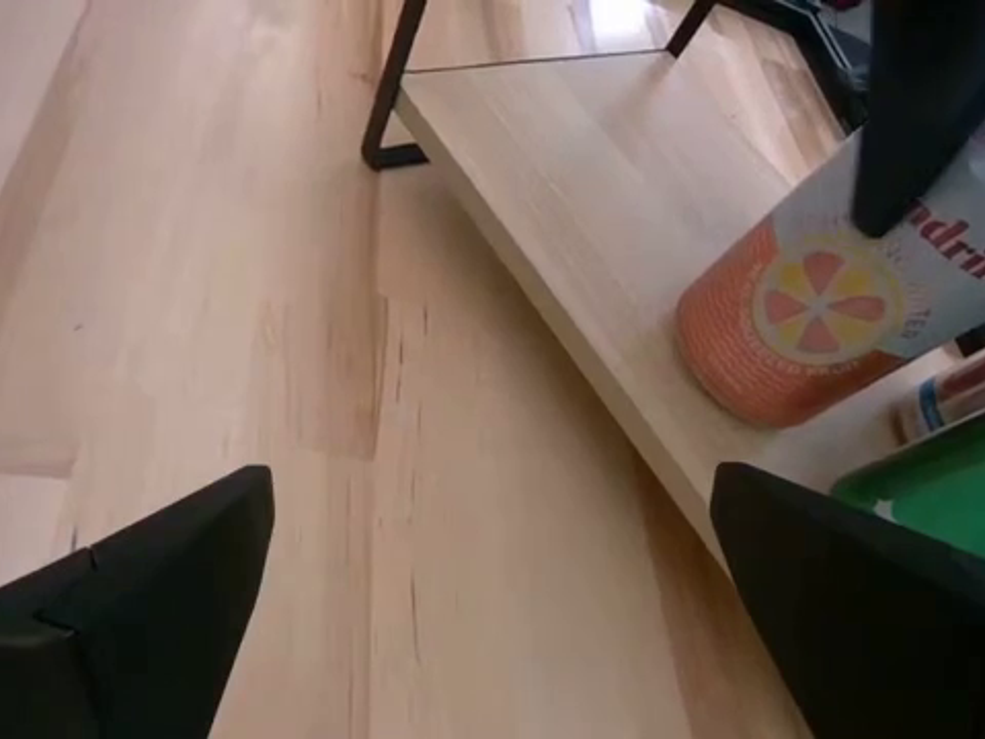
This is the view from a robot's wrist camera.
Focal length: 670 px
(1) what's the in-plane offset to the board @ [608, 206] from the tool tip's line
A. left 6 cm, up 2 cm
B. left 6 cm, down 2 cm
C. right 6 cm, down 2 cm
D. right 6 cm, up 2 cm
Solution: D.
(2) What's the along-axis gap between the gripper tips and the board @ [608, 206]?
A. 63 cm
B. 20 cm
C. 35 cm
Solution: B.
